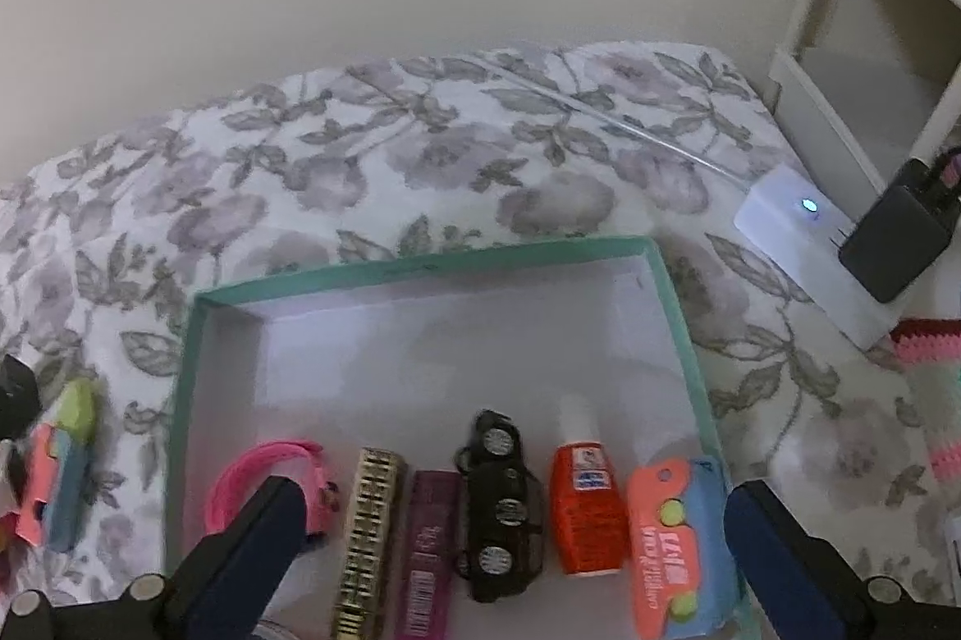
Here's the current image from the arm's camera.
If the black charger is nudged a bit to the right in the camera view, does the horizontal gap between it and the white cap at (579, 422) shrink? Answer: No
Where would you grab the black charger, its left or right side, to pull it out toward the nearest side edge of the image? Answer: Right
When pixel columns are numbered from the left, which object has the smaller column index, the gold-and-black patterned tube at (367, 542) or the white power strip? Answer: The gold-and-black patterned tube
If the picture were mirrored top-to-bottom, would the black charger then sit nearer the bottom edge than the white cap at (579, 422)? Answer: Yes
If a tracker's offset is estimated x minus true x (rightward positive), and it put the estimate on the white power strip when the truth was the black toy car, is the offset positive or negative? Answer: Positive
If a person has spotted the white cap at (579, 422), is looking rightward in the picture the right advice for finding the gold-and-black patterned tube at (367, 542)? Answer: No
